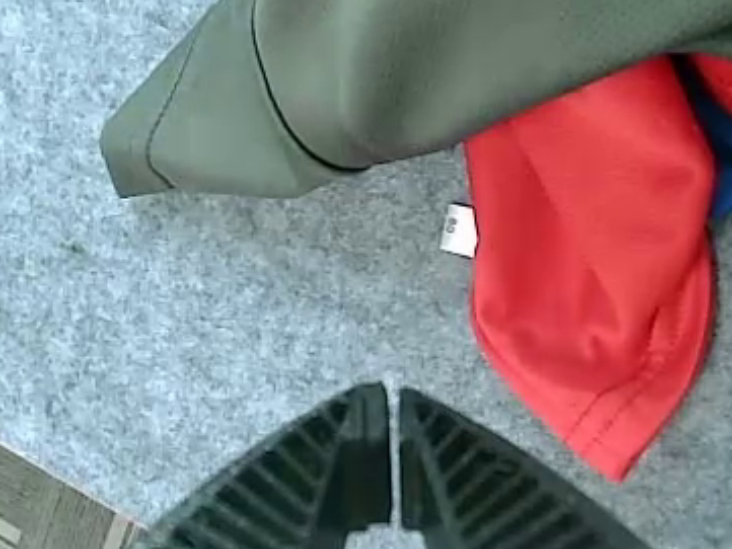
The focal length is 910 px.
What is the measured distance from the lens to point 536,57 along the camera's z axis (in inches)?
6.48

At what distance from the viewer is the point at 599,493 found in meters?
0.25

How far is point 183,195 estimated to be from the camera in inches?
11.66

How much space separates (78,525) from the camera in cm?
109.6

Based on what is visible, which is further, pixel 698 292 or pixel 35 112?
pixel 35 112

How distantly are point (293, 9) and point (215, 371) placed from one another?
12.8cm

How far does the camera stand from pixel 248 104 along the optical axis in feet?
0.80

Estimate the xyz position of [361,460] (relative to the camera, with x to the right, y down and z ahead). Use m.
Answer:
(0.000, 0.025, 0.125)

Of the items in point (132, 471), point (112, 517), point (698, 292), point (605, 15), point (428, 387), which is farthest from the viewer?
point (112, 517)

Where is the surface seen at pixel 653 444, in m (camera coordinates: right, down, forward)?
(0.079, 0.047, 0.247)

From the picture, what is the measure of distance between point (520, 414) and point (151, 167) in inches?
5.13

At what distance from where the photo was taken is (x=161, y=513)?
30.7 cm

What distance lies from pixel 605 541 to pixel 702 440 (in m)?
0.16

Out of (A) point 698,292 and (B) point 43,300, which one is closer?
(A) point 698,292

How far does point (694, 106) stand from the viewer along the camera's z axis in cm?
20.6

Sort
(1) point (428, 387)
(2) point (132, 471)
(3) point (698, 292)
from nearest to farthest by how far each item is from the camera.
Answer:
(3) point (698, 292)
(1) point (428, 387)
(2) point (132, 471)

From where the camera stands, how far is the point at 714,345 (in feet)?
0.78

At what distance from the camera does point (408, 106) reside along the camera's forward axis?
20.1 centimetres

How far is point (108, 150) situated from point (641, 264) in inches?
6.32

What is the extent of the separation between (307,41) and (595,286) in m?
0.10

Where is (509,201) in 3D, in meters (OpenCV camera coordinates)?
(0.039, -0.020, 0.243)

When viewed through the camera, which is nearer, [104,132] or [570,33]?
[570,33]

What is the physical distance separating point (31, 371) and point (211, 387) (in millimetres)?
69
